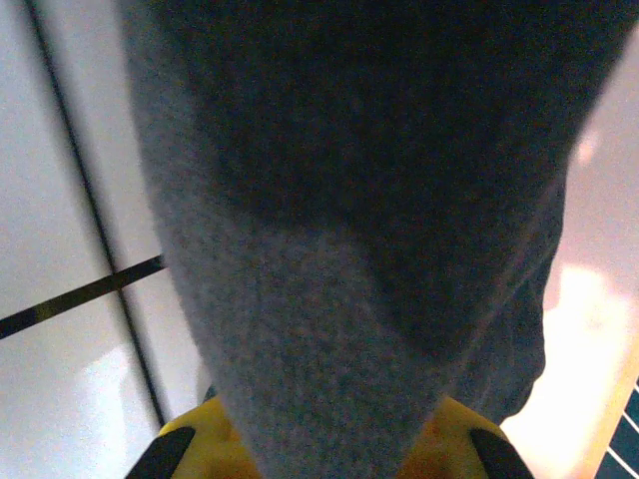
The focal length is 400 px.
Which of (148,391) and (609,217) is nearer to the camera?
(148,391)

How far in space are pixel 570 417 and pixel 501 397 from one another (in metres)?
0.204

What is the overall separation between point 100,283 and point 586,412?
1.418ft

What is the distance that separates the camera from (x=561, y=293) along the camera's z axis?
33.4 centimetres

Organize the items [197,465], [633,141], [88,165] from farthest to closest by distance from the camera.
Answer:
[633,141]
[88,165]
[197,465]

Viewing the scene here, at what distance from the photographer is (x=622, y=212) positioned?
28.6 centimetres

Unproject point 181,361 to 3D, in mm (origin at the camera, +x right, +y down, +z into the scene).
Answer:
(-37, 32, 106)

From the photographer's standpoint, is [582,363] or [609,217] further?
[582,363]

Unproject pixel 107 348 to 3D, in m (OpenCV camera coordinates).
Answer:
(-0.048, 0.024, 0.089)

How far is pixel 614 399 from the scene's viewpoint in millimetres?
342

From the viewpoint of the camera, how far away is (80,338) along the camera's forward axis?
84 mm

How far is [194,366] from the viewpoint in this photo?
0.110 meters

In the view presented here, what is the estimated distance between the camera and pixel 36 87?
6.7 cm

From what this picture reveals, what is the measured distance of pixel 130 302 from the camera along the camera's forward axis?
91 millimetres

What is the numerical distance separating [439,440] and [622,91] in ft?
0.988

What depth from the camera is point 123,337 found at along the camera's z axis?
0.301 ft

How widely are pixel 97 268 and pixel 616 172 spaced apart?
0.330m

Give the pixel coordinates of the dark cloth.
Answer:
(329, 200)
